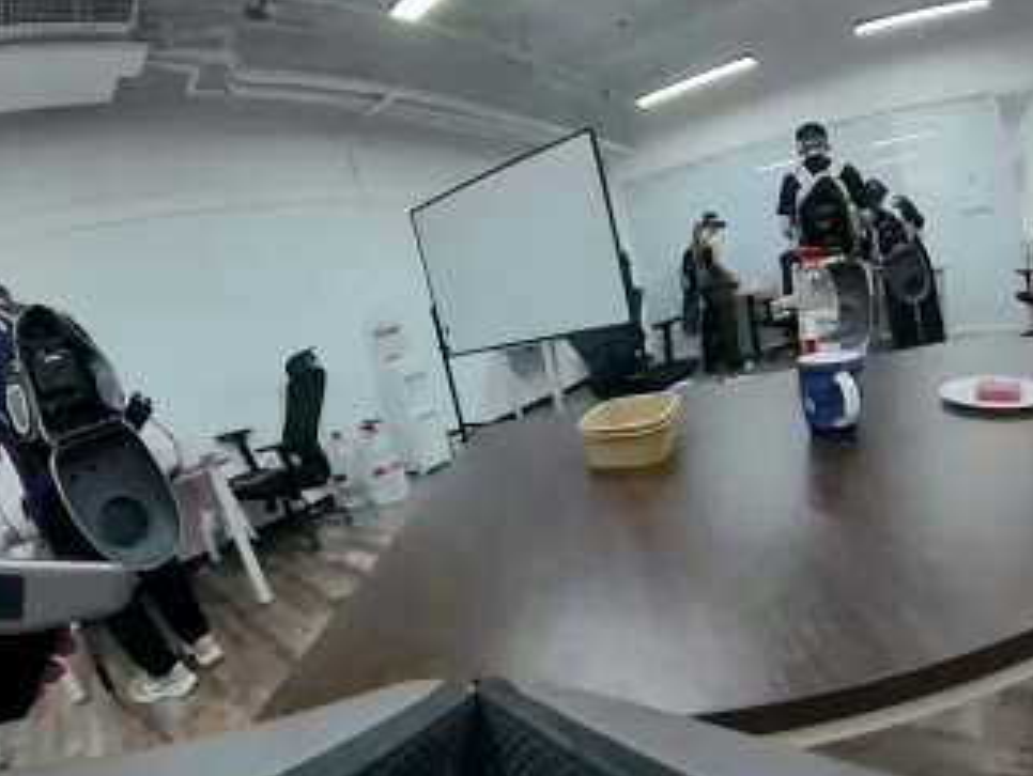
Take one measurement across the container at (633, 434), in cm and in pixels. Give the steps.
Physical size ≈ 12.4 cm
Edges: (583, 439), (679, 429)
Size in the image = √((679 − 583)² + (439 − 429)²) = 97 px
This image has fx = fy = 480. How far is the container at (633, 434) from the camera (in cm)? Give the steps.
Depth = focal length × physical size / size in the image = 480 × 12.4 / 97 = 61.4 cm
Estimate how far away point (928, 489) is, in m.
0.349
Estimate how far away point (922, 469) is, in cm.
38.3
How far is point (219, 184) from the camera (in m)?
2.885
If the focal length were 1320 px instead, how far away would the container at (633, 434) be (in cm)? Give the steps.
Depth = focal length × physical size / size in the image = 1320 × 12.4 / 97 = 168.7 cm
